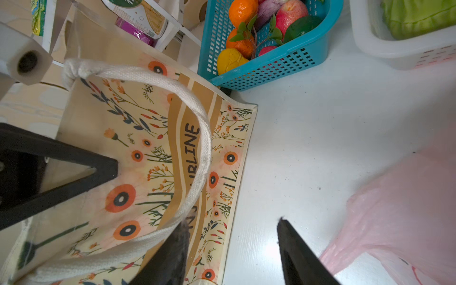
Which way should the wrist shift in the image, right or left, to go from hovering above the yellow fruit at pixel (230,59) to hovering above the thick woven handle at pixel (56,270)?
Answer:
left
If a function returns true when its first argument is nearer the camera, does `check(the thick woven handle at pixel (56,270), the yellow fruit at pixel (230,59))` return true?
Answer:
yes
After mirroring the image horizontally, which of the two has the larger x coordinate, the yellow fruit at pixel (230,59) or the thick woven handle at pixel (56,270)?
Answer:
the thick woven handle
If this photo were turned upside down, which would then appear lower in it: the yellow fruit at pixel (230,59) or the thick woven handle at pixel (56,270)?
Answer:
the yellow fruit
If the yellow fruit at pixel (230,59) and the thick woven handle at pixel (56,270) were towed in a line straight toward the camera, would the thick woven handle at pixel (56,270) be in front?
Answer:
yes
